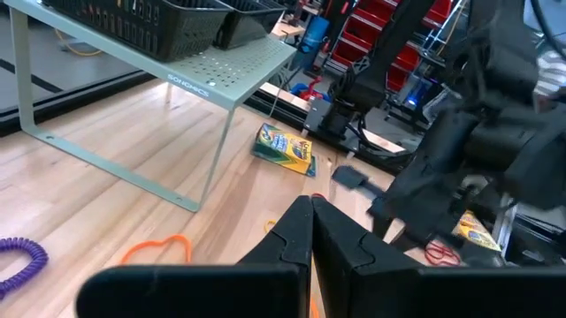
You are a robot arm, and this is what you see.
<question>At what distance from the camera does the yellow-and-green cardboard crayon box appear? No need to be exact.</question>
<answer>The depth is 483 millimeters.</answer>
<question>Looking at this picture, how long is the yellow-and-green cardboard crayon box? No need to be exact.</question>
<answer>Estimated 106 millimeters.</answer>
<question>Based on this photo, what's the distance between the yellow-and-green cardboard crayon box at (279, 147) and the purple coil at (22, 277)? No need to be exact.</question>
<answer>approx 347 millimeters</answer>
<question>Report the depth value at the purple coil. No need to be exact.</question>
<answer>Around 217 millimeters.</answer>
